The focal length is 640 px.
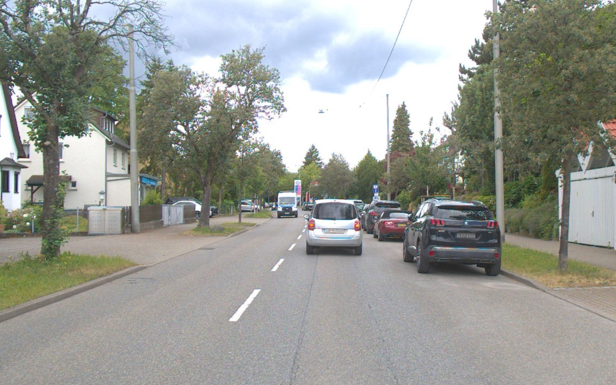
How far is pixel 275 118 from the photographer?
31.1m

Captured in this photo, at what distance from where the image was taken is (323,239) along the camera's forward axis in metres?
17.9

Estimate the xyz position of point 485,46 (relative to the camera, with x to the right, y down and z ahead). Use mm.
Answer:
(3998, -3137, 14360)

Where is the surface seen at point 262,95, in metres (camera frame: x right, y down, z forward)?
(-2.41, -4.95, 34.62)

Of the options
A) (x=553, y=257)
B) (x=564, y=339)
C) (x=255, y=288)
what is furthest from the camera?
(x=553, y=257)

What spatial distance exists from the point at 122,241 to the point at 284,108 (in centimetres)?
1283

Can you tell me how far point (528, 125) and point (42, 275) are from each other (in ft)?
33.9

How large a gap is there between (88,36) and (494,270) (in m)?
11.2

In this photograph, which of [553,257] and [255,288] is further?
[553,257]

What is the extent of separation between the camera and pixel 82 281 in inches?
496

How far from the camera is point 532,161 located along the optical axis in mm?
14468

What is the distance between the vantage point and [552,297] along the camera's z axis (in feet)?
35.8

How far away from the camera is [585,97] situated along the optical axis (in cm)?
1433

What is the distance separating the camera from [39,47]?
47.4 feet

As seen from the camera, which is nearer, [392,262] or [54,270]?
[54,270]

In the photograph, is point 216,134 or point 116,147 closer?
point 216,134

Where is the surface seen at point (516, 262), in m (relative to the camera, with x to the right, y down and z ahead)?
(5.25, 1.69, 15.90)

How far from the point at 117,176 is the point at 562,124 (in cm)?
4151

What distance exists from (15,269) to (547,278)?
1089cm

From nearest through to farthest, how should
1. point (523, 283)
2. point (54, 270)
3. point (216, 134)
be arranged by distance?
point (523, 283) < point (54, 270) < point (216, 134)

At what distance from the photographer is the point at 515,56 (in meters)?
14.9

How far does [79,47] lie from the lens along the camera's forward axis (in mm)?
16148

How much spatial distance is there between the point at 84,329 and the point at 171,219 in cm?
3036
